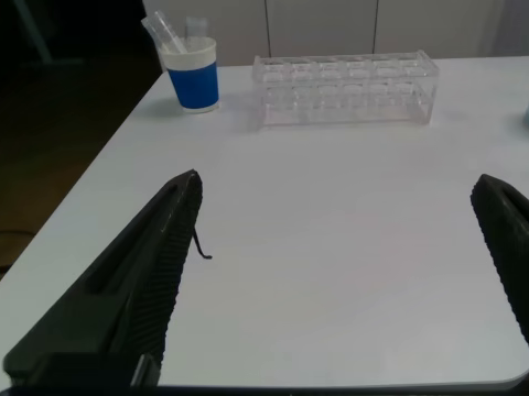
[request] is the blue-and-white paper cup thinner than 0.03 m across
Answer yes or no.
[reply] no
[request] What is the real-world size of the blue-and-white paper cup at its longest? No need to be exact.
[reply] ~0.10 m
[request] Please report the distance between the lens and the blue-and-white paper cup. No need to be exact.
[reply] ~0.48 m
